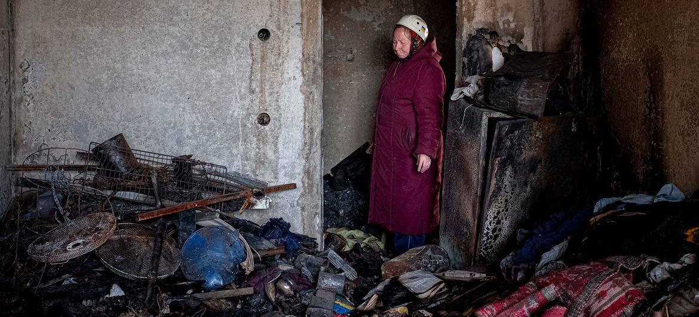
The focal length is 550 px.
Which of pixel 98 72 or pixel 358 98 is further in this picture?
pixel 358 98

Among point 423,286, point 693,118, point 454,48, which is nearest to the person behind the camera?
point 693,118

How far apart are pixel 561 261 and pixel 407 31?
2196 millimetres

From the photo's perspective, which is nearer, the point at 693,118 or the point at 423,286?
the point at 693,118

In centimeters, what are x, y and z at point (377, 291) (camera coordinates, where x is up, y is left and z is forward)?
(-102, -21, 420)

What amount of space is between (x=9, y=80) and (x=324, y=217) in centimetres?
299

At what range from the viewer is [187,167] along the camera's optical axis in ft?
14.3

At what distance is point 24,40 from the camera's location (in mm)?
4336

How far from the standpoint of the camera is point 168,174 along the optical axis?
4.28 metres

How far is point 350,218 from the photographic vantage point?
5582mm

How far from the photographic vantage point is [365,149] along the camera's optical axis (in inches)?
233

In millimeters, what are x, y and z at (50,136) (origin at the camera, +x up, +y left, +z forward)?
(181, 2412, 4438)

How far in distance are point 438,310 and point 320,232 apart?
150cm

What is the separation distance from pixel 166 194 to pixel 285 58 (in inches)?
57.6

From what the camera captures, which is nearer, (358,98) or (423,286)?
(423,286)

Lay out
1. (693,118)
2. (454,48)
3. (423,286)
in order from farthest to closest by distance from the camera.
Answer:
(454,48) → (423,286) → (693,118)

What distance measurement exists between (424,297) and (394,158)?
49.9 inches

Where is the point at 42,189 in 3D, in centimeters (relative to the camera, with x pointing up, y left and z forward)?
(-23, 234, 420)

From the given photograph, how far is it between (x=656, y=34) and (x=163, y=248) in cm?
371

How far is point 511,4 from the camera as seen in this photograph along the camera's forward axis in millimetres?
4605

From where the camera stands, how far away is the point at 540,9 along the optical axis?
4574 mm

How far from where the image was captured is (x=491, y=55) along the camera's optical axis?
15.1 ft

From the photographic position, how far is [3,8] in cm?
418
